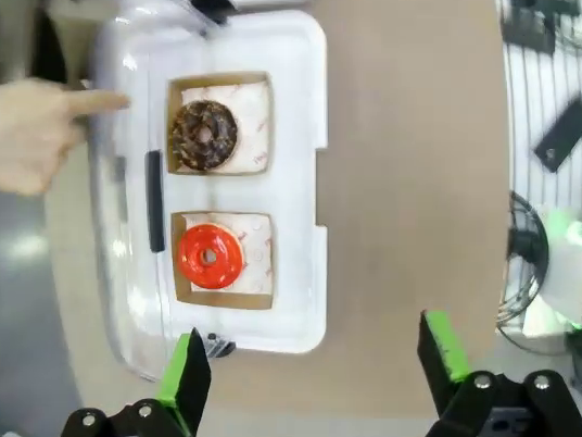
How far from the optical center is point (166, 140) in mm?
501

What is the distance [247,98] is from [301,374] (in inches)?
15.84

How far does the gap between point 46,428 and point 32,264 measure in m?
1.189

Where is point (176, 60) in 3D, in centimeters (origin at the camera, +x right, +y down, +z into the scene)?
(-16.2, -22.5, 51.3)

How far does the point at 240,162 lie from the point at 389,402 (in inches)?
16.39

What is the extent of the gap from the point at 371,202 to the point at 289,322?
0.644 feet

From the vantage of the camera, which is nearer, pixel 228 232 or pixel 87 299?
pixel 228 232

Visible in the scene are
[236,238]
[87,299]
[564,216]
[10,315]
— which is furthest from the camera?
[10,315]

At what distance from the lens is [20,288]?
5.789ft

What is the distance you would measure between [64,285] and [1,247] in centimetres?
156.8

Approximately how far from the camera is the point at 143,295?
0.570 m

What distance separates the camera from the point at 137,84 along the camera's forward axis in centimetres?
53.0

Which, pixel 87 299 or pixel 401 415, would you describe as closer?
pixel 401 415

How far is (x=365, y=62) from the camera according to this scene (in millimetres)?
476

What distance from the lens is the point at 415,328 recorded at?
518mm

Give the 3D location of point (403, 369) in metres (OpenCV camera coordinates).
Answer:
(0.165, 0.218, 0.530)

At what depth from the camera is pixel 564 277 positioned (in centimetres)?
51.9

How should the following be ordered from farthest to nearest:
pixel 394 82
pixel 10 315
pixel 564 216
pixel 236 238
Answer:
pixel 10 315 > pixel 564 216 > pixel 236 238 > pixel 394 82

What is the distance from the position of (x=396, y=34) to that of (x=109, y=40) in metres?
0.408

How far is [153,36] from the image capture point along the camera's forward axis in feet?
1.638

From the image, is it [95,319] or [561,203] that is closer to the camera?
[561,203]

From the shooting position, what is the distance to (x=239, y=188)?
52.1 cm

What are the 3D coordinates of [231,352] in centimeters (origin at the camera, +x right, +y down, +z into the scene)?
(-8.9, 20.4, 57.0)
